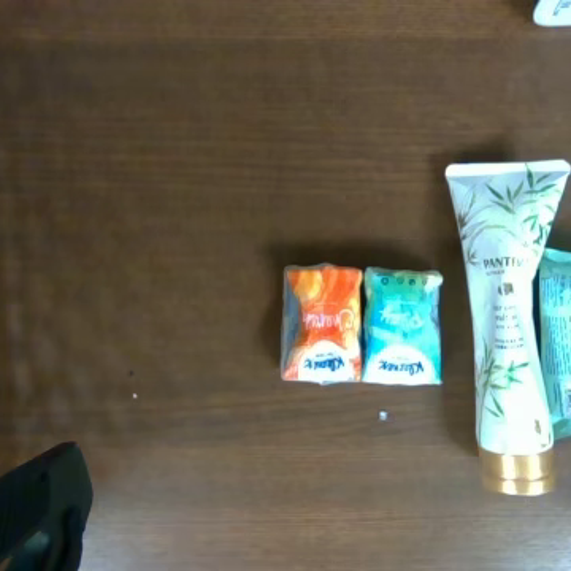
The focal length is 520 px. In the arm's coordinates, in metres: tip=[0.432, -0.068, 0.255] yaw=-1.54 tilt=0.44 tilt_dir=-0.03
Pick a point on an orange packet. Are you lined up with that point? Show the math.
Orange packet: pixel (322, 359)
Spot straight below the gripper: (335, 334)
Error right in the picture ≈ -0.009 m
Error up in the picture ≈ -0.017 m
Picture right, in the arm's axes = (cos(yaw), sin(yaw)) = (cos(-1.54), sin(-1.54)) = (0.031, -1.000)
Picture up, in the arm's axes = (-sin(yaw), cos(yaw)) = (1.000, 0.031)
Move = error right × picture right + error up × picture up = -0.009 × (0.031, -1.000) + (-0.017) × (1.000, 0.031) = (-0.017, 0.008) m
Target = tip + move = (0.432, -0.068) + (-0.017, 0.008) = (0.415, -0.060) m
Length of the move = √((-0.017)² + 0.008²) = 0.019 m
Lined up (within 0.02 m)? 0.019 < 0.02, so yes
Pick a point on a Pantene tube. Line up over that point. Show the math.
Pantene tube: pixel (506, 192)
Spot straight below the gripper: (335, 334)
Error right in the picture ≈ 0.106 m
Error up in the picture ≈ 0.090 m
Picture right, in the arm's axes = (cos(yaw), sin(yaw)) = (cos(-1.54), sin(-1.54)) = (0.031, -1.000)
Picture up, in the arm's axes = (-sin(yaw), cos(yaw)) = (1.000, 0.031)
Move = error right × picture right + error up × picture up = 0.106 × (0.031, -1.000) + 0.090 × (1.000, 0.031) = (0.093, -0.103) m
Target = tip + move = (0.432, -0.068) + (0.093, -0.103) = (0.525, -0.171) m
Length of the move = √(0.093² + (-0.103)²) = 0.139 m
Lined up to begin with (within 0.02 m)? 0.139 ≥ 0.02, so no
